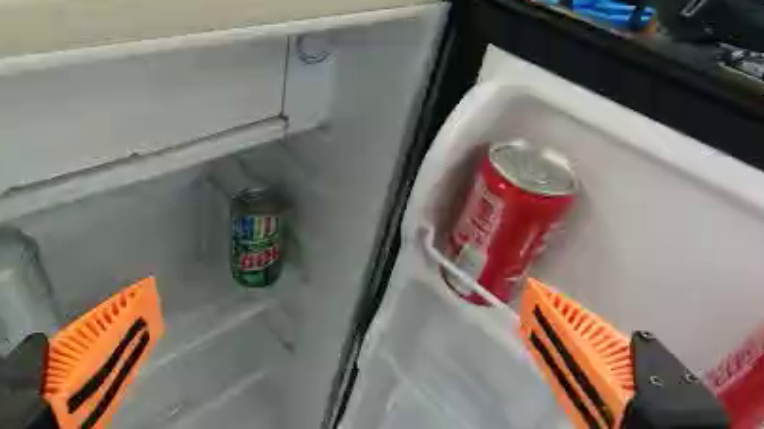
The width across the green metal can near [258, 239] works out to 64 millimeters.
The camera depth at the green metal can near [258, 239] is 508 millimeters.
